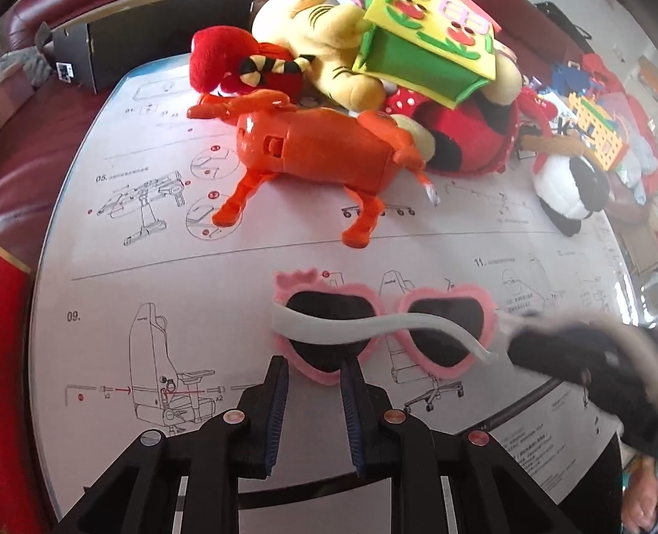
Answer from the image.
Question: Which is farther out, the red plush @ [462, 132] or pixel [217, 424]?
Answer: The red plush @ [462, 132]

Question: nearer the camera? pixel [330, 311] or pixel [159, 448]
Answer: Pixel [159, 448]

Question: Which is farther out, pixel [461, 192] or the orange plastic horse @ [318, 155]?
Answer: Pixel [461, 192]

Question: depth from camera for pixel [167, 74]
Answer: 0.233 m

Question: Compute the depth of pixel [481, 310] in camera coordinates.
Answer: 0.151 m

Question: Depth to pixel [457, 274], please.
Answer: 0.169 m

